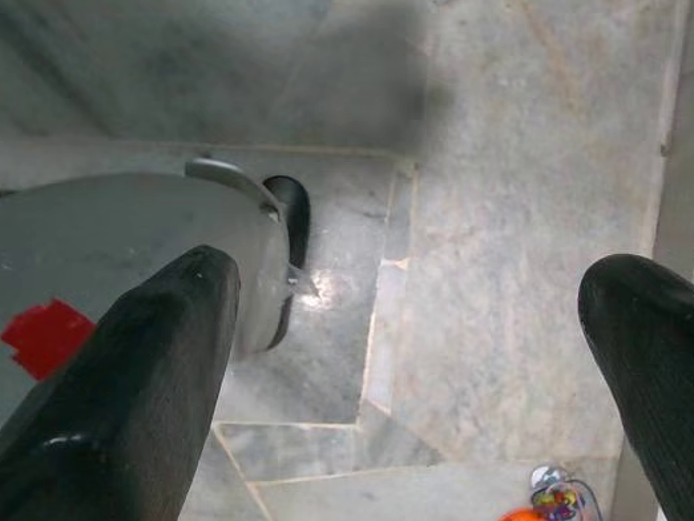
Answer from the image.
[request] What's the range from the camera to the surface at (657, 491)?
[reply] About 79 millimetres from the camera.
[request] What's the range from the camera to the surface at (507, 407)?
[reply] About 658 millimetres from the camera.
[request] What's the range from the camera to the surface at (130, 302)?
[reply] About 77 millimetres from the camera.
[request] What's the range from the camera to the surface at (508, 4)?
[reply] About 590 millimetres from the camera.
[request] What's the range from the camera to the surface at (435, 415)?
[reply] About 659 millimetres from the camera.
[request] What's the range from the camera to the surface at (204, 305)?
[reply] About 83 millimetres from the camera.
